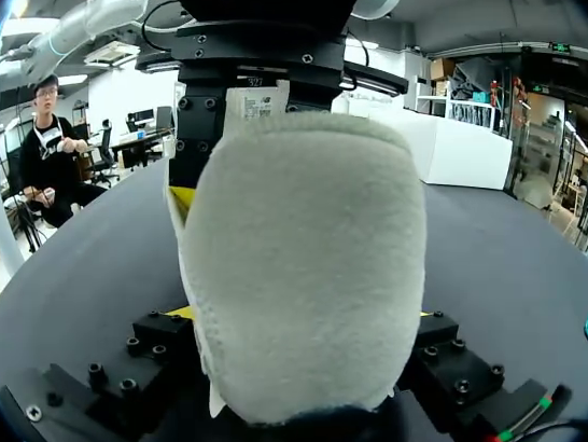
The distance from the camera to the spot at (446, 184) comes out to 40.7 cm.
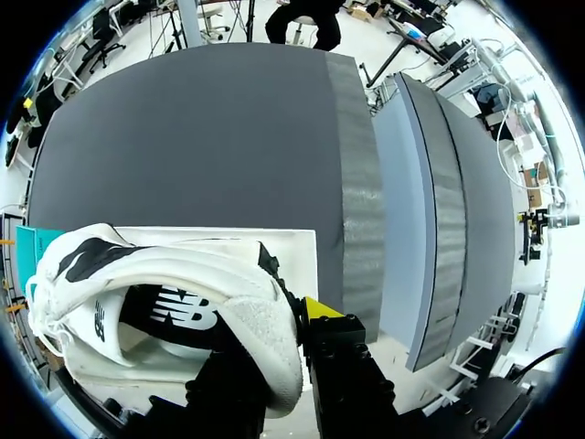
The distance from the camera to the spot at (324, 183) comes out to 44.7 cm.
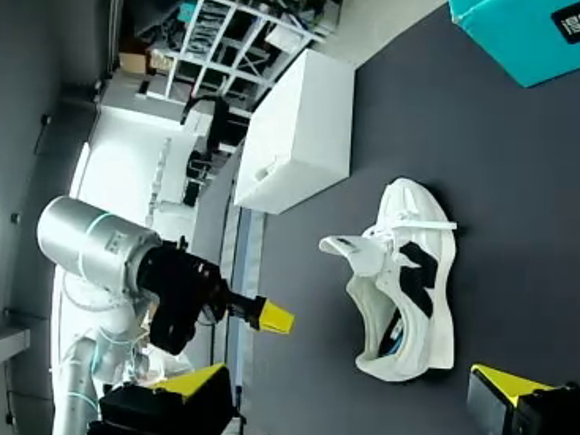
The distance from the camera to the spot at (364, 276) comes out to 37.3 cm.
